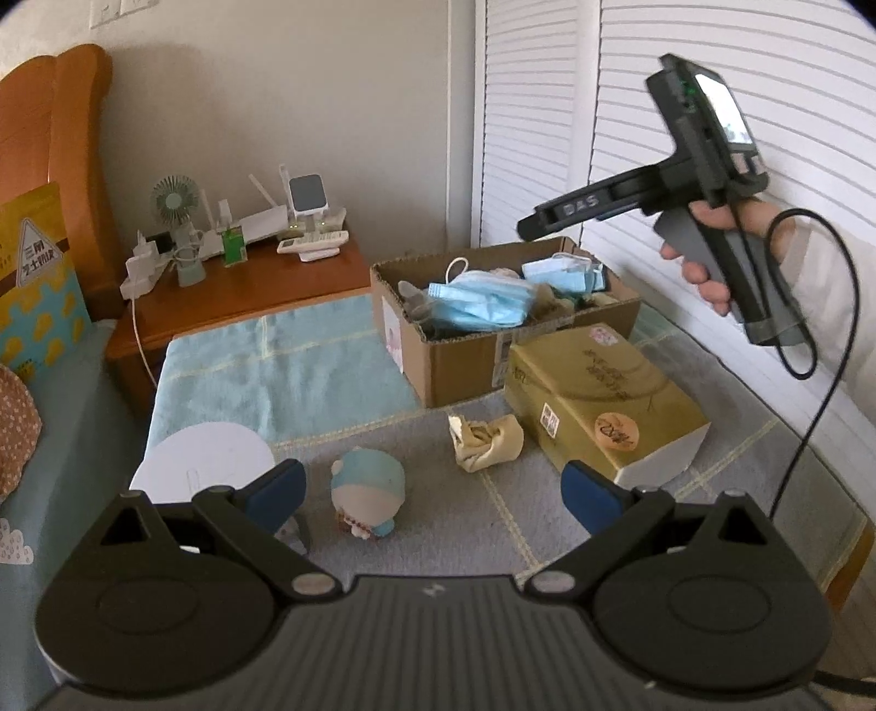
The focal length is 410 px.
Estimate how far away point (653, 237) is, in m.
0.444
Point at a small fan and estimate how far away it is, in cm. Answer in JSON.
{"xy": [174, 196], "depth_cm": 57.2}
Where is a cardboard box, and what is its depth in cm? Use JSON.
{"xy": [582, 391], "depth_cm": 25.3}
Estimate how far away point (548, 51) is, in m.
0.532
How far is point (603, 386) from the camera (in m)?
0.254
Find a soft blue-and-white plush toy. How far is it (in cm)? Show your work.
Pixel: (366, 477)
Edges: (331, 493), (404, 493)
Span in pixels = 404 - 331 = 73 px
Physical span: about 4.3 cm
Distance = focal length * physical span / span in pixels = 410 * 4.3 / 73 = 24.2 cm
